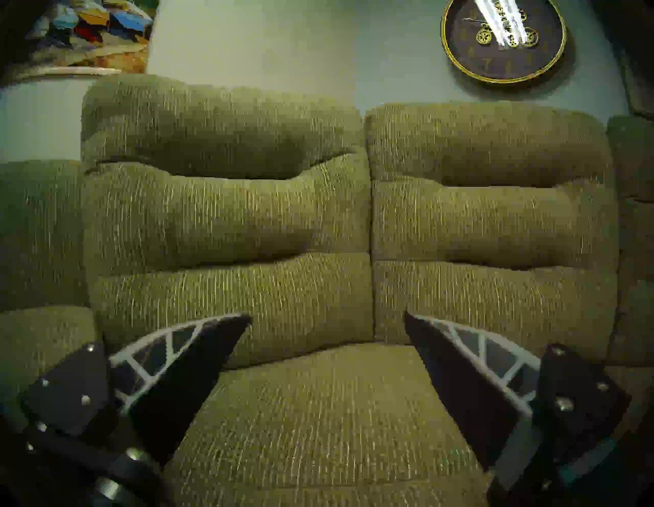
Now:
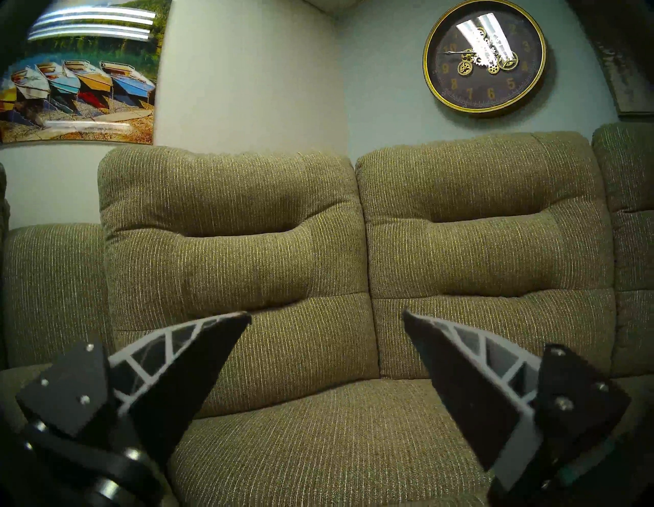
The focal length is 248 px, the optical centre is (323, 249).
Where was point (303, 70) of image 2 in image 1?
[312, 18]
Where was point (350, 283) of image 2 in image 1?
[352, 240]
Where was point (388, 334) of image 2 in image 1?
[386, 297]
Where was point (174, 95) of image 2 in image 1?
[171, 30]
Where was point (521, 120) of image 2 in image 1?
[536, 98]
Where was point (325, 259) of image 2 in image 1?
[326, 213]
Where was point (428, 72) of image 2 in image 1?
[446, 36]
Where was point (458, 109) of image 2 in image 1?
[474, 77]
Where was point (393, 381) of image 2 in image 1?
[388, 346]
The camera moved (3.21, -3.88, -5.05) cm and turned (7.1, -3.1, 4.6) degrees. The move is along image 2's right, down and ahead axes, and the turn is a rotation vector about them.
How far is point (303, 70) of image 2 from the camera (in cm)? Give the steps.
In image 1: (312, 18)
Lens distortion: too large to triangulate
Depth ≈ 139.6 cm
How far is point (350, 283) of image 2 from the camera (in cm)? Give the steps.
In image 1: (352, 240)
Lens distortion: small
With the camera's turn undone = (352, 240) rotated by (-7.1, 3.1, -4.6) degrees = (366, 268)
Parallax in x = 366 - 350 = 16 px
Pixels from centre = 366 - 323 = 43 px
Depth = (focal length · move right - pixels from centre · move ahead) / parallax = (248 · 3.21 - 43 · (-5.05)) / 16 = (796.08 - (-217.15)) / 16 = 1013.23 / 16 = 63.3 cm
